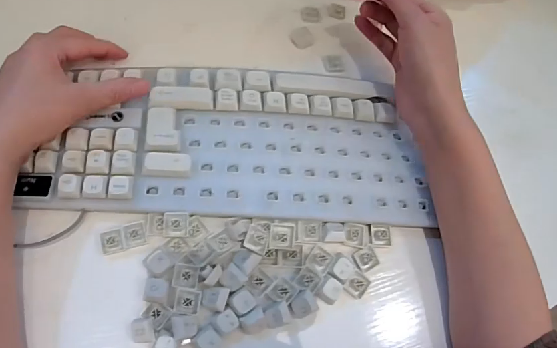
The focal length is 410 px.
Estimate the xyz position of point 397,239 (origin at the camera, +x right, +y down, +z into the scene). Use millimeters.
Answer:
(97, 47, 315)

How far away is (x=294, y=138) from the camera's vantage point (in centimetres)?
31.8

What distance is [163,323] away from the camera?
252 millimetres

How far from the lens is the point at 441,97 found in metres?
0.270

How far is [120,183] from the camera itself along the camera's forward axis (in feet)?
0.882

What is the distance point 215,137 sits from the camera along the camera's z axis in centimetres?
30.5

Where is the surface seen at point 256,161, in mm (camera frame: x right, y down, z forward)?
(-16, -9, 305)

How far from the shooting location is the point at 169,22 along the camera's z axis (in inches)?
13.91

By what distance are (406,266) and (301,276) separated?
0.090 meters

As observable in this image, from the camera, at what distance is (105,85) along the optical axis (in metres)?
0.273

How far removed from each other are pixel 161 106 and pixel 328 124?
13.1 cm

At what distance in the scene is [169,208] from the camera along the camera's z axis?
0.278m

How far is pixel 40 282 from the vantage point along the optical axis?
25.0 centimetres

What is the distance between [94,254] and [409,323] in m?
0.246

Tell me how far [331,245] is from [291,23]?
21.4cm

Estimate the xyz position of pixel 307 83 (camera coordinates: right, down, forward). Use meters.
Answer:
(0.026, -0.073, 0.334)
